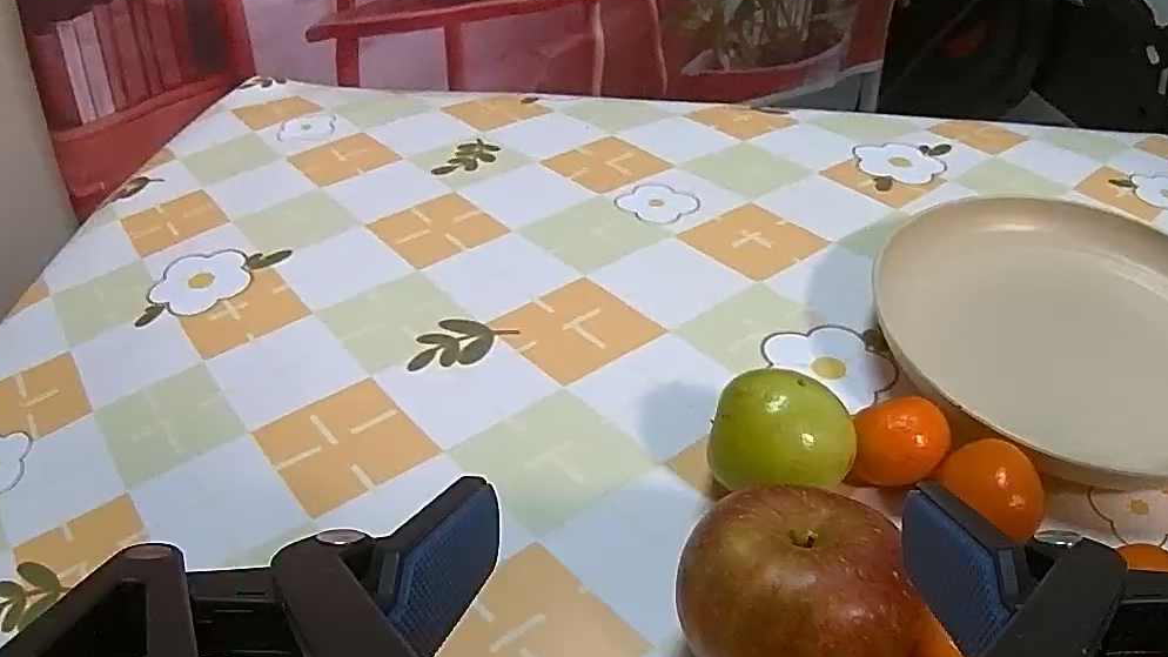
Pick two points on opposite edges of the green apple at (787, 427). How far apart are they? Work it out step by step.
True span ≈ 4.6 cm
Endpoints: (711, 431), (853, 424)
Apparent span = √((853 − 711)² + (431 − 424)²) = 142 px
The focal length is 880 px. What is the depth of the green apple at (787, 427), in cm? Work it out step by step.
Distance from the camera = focal length × true span ÷ apparent span = 880 × 4.6 ÷ 142 = 28.5 cm
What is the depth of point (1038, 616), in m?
0.078
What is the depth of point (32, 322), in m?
0.346
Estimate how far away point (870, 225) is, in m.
0.453
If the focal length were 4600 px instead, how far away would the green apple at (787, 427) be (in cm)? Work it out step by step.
Distance from the camera = focal length × true span ÷ apparent span = 4600 × 4.6 ÷ 142 = 149.0 cm
